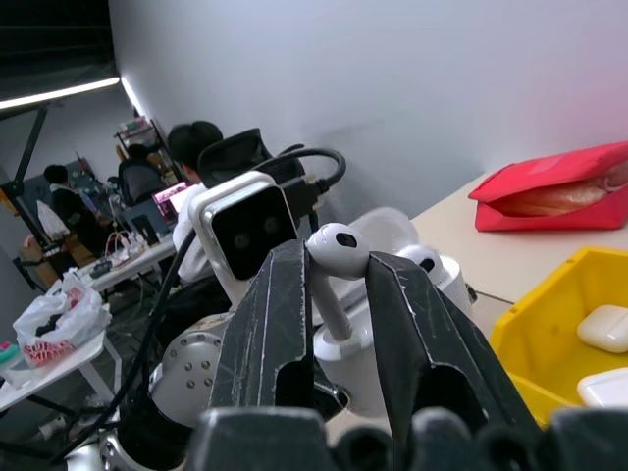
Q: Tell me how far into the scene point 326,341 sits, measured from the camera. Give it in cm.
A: 13.7 cm
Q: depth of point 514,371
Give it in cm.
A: 31.4 cm
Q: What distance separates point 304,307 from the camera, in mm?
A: 67 mm
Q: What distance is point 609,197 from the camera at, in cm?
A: 50.2 cm
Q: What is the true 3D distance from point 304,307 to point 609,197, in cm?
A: 59.1 cm
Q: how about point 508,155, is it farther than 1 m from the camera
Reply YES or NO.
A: NO
